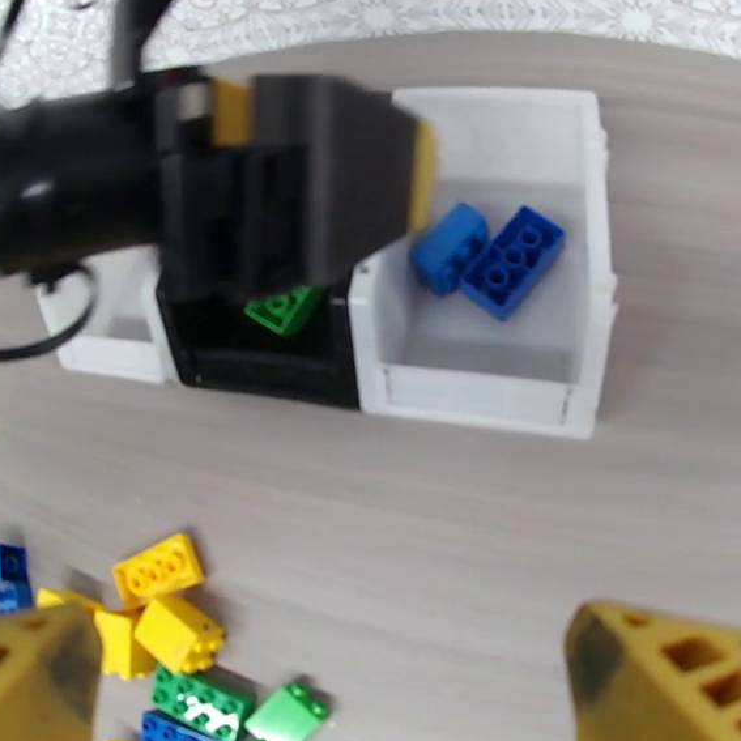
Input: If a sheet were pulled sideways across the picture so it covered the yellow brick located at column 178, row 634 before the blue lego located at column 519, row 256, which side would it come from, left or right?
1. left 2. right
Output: 1
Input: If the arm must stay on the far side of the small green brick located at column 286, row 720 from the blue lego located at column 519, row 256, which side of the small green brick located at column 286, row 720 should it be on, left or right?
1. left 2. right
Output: 1
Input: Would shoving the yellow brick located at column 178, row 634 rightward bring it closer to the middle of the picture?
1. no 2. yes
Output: 2
